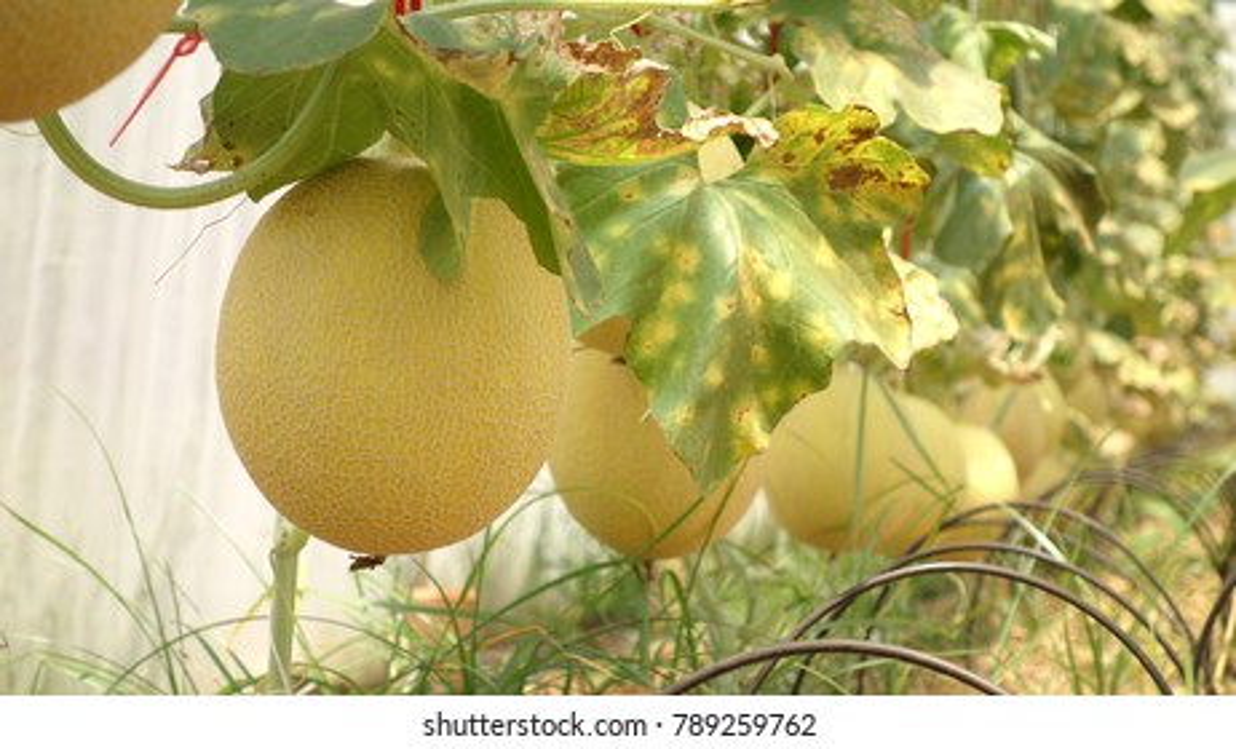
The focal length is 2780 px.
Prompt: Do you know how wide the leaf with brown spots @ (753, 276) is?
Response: 14.6 centimetres

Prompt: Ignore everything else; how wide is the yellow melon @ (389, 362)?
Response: 13.5 centimetres

